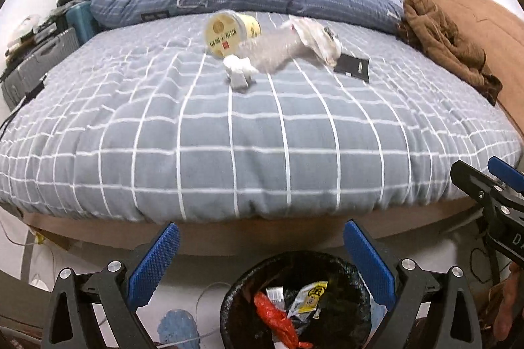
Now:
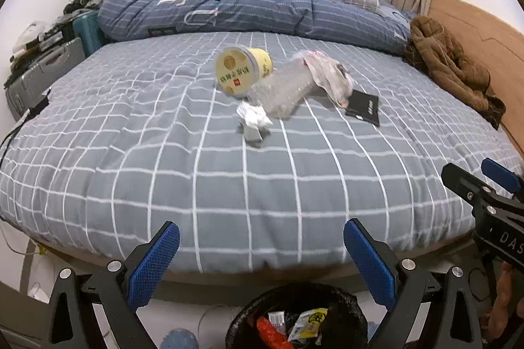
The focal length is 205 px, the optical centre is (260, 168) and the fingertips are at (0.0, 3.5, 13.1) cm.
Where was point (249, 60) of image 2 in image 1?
[237, 22]
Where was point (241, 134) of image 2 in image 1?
[228, 84]
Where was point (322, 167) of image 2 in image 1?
[309, 108]
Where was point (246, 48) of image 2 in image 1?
[233, 12]
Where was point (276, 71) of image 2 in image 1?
[264, 34]
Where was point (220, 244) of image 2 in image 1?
[203, 183]
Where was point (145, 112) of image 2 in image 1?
[137, 76]
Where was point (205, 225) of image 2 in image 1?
[188, 163]
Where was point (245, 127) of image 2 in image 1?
[232, 76]
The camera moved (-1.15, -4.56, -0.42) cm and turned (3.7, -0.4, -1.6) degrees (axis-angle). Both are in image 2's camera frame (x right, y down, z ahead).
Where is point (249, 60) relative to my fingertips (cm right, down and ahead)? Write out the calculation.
Match in image 1: (237, 22)
Lens distortion: too large to triangulate
Depth by eye ≈ 26.3 cm
Right of the camera ≈ -1.6 cm
Down from the camera ≈ -15.4 cm
Offset = (right, down, depth) − fingertips = (-1.6, -15.4, 26.3) − (0.0, 3.5, 13.1) = (-1.6, -18.9, 13.2) cm
Would closing now pinch that exact spot? no
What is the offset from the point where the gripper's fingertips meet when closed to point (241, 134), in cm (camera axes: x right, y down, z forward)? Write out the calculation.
Match in image 1: (228, 84)
Lens distortion: too large to triangulate
Depth by eye ≈ 24.0 cm
Right of the camera = (x − centre x) × depth / focal length = (241 − 260) × 24.0 / 205 = -2.2 cm
Down from the camera = (y − centre y) × depth / focal length = (134 − 168) × 24.0 / 205 = -4.0 cm
Offset = (right, down, depth) − fingertips = (-2.2, -4.0, 24.0) − (0.0, 3.5, 13.1) = (-2.2, -7.5, 10.9) cm
Would closing now pinch that exact spot? no
